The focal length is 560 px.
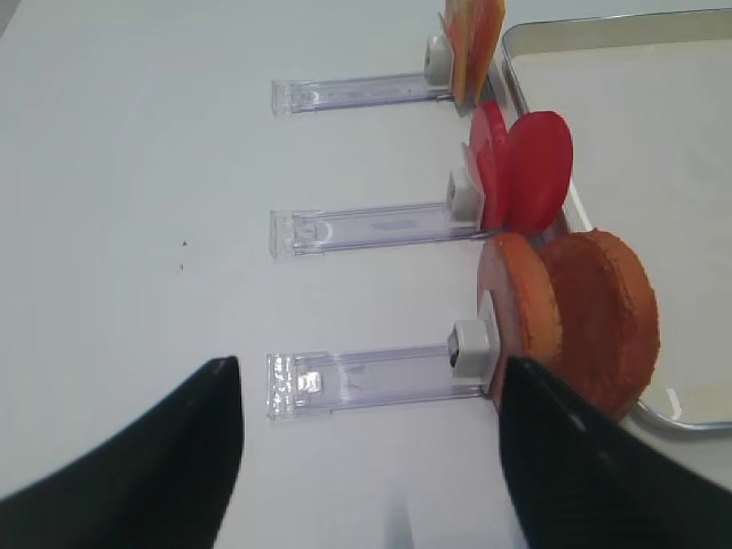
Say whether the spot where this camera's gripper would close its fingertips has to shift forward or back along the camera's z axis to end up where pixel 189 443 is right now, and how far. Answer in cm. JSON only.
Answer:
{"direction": "back", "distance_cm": 3.2}

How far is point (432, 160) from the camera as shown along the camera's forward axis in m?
0.439

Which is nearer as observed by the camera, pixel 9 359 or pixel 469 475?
pixel 469 475

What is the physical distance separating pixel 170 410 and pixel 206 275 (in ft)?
0.982

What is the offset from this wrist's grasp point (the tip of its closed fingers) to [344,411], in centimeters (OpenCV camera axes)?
(-1.4, 6.5, 20.1)

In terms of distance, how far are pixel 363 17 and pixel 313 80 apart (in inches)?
4.11

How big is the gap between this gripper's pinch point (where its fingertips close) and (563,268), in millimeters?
203

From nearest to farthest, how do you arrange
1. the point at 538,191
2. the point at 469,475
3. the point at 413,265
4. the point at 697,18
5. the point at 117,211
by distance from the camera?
the point at 469,475, the point at 538,191, the point at 413,265, the point at 117,211, the point at 697,18

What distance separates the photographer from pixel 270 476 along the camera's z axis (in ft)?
0.994

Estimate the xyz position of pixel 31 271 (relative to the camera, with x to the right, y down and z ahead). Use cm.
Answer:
(-23.1, 1.5, 38.9)

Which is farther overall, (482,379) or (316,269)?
(316,269)

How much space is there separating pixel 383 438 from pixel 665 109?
1.147ft

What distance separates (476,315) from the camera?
1.170 feet

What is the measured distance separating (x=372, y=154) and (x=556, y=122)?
0.152 meters

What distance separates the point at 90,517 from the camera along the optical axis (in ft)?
0.209

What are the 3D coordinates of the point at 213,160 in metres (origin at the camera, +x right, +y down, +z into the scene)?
(-0.123, -0.071, 0.447)

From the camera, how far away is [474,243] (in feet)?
1.285

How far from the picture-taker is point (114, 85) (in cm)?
50.9

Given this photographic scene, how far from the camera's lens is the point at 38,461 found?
313mm

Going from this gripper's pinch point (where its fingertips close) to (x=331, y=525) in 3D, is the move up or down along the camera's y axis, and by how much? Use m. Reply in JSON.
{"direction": "down", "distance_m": 0.113}

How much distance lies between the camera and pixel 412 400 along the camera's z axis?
1.061 feet

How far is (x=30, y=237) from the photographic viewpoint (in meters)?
0.407

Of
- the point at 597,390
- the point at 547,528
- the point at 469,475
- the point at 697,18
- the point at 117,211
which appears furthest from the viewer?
the point at 697,18

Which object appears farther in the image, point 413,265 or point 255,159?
point 255,159

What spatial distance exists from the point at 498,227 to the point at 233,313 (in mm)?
180

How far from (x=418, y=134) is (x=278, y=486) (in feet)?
0.934

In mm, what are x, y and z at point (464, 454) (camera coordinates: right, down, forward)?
(53, 111, 306)
